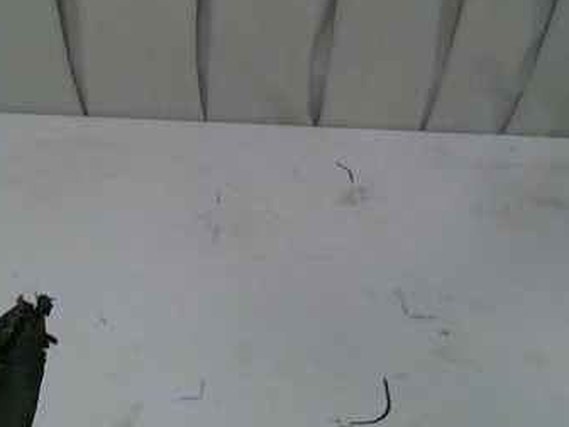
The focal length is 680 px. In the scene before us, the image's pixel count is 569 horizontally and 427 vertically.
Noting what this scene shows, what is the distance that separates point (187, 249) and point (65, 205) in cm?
12.0

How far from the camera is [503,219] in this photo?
0.59 metres

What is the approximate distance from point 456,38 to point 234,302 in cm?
33.2

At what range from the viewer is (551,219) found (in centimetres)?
59.1

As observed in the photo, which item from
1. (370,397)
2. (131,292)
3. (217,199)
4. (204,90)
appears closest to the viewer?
(370,397)

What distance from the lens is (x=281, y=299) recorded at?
1.600 feet

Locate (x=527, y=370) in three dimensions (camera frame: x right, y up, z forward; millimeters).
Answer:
(155, -100, 446)

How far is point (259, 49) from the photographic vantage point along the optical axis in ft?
2.08

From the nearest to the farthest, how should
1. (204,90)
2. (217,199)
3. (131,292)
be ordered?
1. (131,292)
2. (217,199)
3. (204,90)

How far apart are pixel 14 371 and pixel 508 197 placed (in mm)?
578

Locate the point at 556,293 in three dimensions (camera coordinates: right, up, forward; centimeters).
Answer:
(20.0, -5.9, 51.2)

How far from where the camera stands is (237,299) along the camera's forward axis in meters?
0.48

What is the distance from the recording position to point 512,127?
0.71 m

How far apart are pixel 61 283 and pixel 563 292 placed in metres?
0.37

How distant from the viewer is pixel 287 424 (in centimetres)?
39.9

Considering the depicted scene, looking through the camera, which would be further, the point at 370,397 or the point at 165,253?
the point at 165,253

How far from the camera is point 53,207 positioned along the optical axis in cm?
55.9

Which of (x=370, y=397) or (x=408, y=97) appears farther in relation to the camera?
(x=408, y=97)

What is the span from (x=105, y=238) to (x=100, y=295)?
6.8 cm

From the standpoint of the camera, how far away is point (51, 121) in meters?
0.68

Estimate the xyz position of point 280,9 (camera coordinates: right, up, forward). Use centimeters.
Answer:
(-0.4, 18.6, 60.6)

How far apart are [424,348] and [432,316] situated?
34mm

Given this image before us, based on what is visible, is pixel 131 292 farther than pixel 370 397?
Yes
